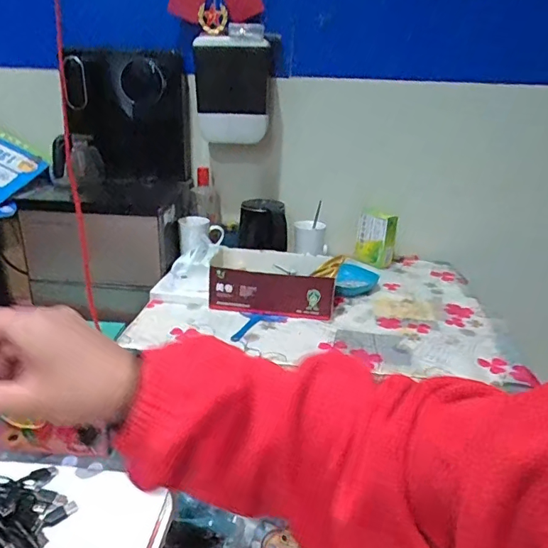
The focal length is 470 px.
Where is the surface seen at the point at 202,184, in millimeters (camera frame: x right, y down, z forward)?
(-185, -231, 1225)

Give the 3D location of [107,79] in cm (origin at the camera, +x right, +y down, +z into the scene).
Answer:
(-36.9, -43.2, 104.7)

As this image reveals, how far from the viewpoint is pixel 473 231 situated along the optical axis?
1600 mm

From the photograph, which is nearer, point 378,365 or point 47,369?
point 47,369

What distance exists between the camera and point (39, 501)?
1.742 feet

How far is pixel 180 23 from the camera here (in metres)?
1.10

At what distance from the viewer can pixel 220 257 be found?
3.462 feet

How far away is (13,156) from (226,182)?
0.53 meters

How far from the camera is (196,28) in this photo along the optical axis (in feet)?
3.51

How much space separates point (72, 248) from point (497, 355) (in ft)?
2.92

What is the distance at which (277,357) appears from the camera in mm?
817

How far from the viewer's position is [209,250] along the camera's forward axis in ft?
3.44

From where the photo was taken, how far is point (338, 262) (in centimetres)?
94.7

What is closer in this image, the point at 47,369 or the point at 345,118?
the point at 47,369

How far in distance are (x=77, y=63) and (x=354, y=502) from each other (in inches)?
40.40

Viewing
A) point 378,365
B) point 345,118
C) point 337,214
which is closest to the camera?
point 378,365

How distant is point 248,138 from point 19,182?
1.856ft

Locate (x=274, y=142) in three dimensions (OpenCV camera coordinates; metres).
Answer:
(0.001, -0.323, 1.157)

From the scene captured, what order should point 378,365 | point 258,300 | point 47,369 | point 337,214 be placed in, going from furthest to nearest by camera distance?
point 337,214 > point 258,300 > point 378,365 > point 47,369

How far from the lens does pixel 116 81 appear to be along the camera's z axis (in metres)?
1.06

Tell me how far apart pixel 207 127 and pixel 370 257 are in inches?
21.07

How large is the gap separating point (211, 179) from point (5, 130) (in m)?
0.56
